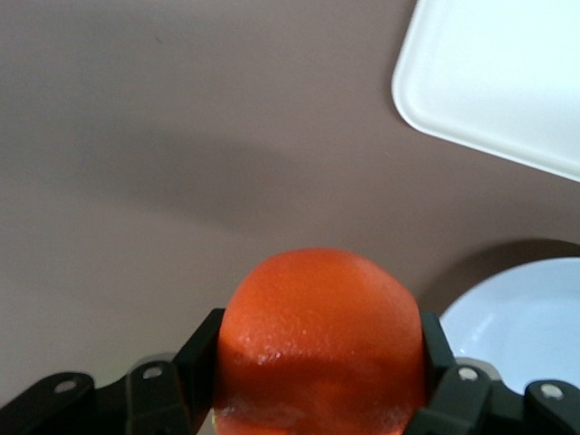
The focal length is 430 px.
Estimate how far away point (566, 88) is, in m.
0.295
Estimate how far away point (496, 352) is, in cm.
36.6
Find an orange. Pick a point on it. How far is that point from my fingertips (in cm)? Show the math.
Where the fingertips would meet: at (323, 343), depth ≈ 16.4 cm
Orange: at (321, 347), depth ≈ 11.4 cm
Forward = object depth - fingertip depth = 11.4 - 16.4 = -5.0 cm
Right of the fingertips ≈ 0.2 cm
Down from the fingertips ≈ -1.8 cm
Total distance = √(forward² + right² + down²) = √((-5.0)² + 0.2² + (-1.8)²) = 5.3 cm
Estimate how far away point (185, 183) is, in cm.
35.4
